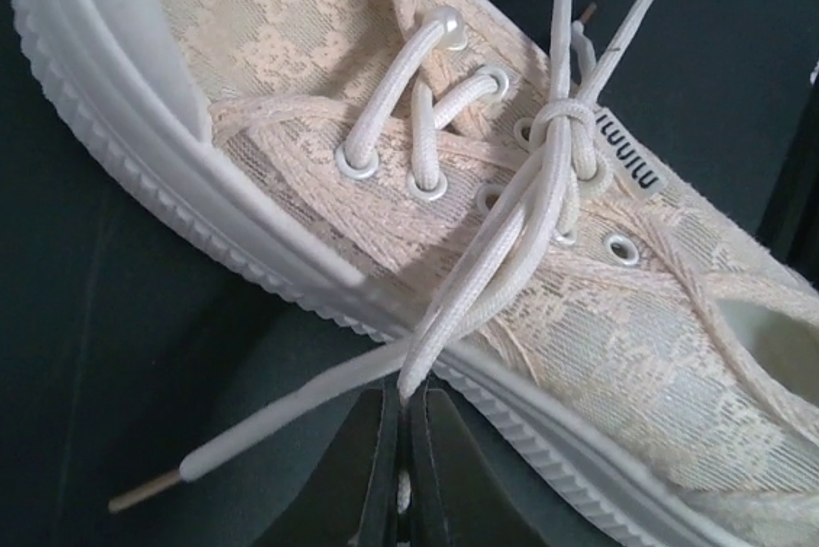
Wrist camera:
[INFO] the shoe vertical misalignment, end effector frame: 1.7 inches up
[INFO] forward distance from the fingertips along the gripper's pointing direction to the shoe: 2.5 inches
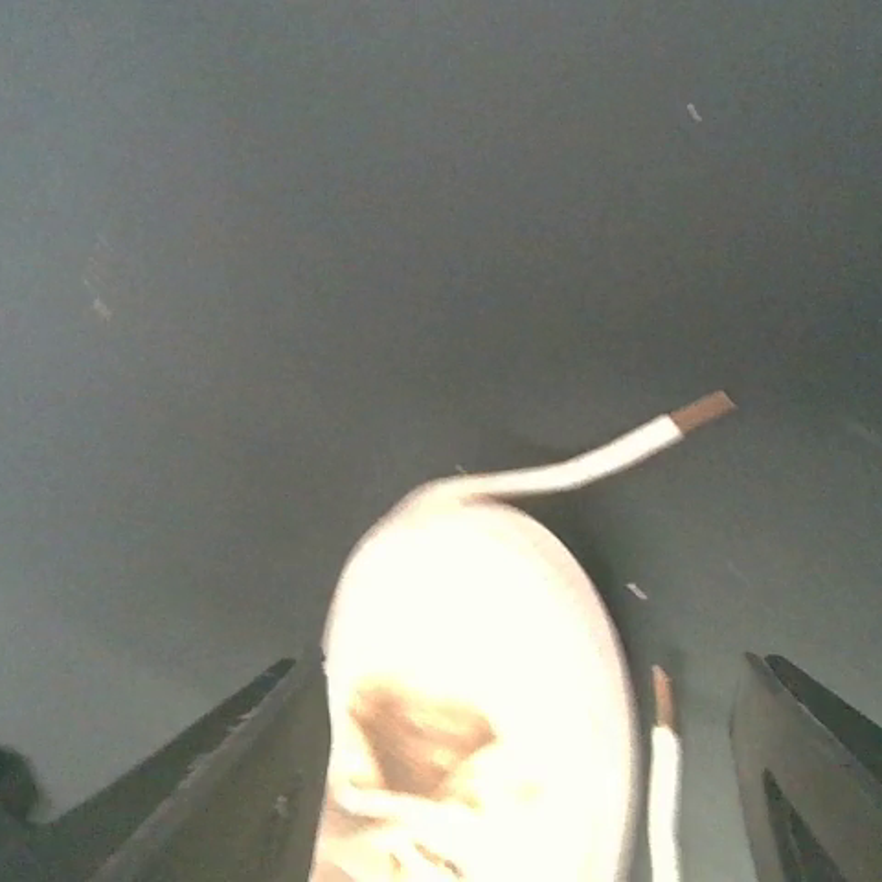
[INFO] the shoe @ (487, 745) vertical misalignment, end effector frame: 3.9 inches down
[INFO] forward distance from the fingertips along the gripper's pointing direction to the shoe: 3.1 inches
